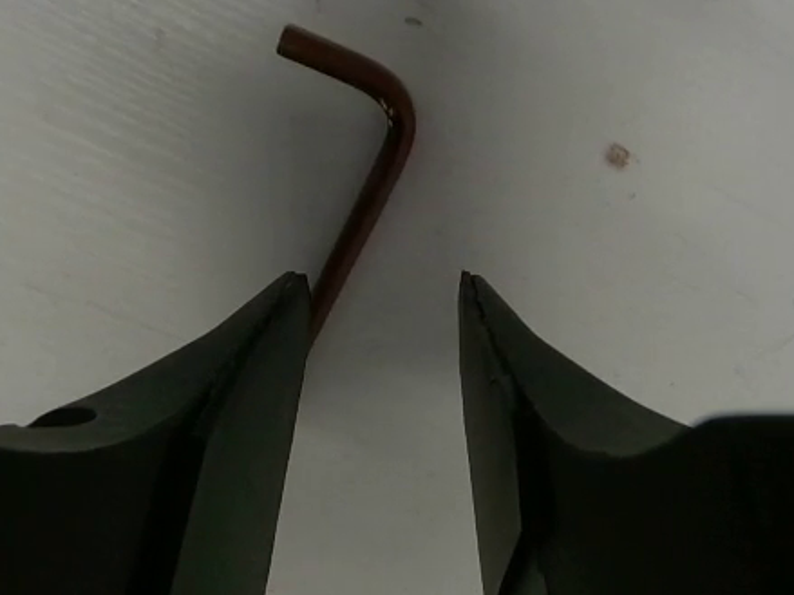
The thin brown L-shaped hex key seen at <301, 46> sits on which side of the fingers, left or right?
It's left for the thin brown L-shaped hex key seen at <301, 46>.

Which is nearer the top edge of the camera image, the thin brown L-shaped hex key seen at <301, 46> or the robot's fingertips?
The thin brown L-shaped hex key seen at <301, 46> is nearer the top of the camera image than the robot's fingertips.

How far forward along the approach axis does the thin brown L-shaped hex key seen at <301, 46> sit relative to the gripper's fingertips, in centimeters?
Roughly 3.8 cm ahead of the tips.

